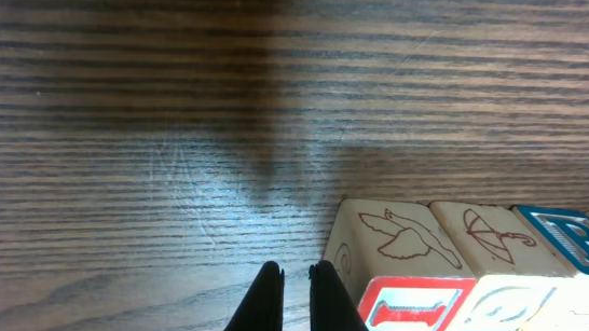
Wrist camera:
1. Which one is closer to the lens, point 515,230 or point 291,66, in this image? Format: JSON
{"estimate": "point 291,66"}
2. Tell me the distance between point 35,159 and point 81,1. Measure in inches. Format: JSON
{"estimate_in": 1.7}
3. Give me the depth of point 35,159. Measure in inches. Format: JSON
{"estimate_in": 3.5}
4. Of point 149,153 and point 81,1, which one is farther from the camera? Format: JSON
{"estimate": "point 149,153"}
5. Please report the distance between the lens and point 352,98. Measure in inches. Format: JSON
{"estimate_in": 3.6}
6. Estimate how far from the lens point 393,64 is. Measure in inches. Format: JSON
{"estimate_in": 3.4}
